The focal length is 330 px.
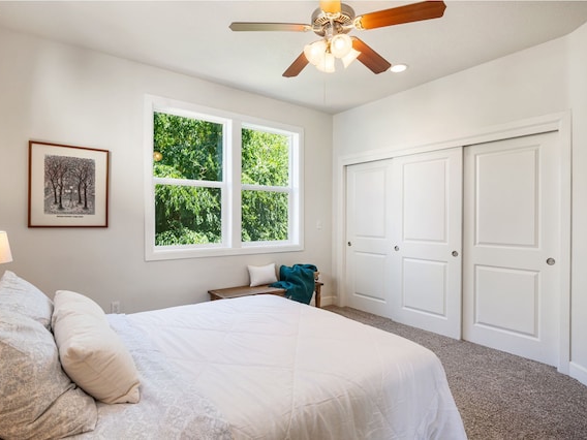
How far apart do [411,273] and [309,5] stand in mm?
2876

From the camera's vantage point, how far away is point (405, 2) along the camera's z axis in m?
2.28

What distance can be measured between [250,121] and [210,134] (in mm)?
514

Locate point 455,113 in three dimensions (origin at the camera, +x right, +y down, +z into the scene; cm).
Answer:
(163, -108, 342)

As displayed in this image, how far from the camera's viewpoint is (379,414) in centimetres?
130

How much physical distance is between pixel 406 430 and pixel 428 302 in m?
2.53

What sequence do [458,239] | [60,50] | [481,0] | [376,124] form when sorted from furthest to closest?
1. [376,124]
2. [458,239]
3. [60,50]
4. [481,0]

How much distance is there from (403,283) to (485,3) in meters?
2.74

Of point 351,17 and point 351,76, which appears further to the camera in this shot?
point 351,76

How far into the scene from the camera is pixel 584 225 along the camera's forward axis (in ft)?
8.43

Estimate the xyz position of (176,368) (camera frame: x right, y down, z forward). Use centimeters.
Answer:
(-48, 60, 133)

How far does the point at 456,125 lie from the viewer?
341 centimetres

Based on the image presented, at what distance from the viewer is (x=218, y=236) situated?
3.80 metres

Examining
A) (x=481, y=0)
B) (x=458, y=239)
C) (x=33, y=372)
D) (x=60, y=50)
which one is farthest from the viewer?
(x=458, y=239)

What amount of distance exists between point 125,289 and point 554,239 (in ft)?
12.4

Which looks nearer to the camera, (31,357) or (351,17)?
(31,357)

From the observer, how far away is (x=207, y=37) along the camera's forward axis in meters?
2.68

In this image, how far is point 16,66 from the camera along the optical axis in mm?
2533

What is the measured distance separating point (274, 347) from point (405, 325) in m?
2.72

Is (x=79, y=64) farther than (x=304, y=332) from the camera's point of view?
Yes

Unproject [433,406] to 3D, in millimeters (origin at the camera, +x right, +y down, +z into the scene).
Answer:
(614, 822, 1485)

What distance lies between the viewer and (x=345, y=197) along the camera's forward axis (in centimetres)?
463

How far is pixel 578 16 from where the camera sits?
8.06ft
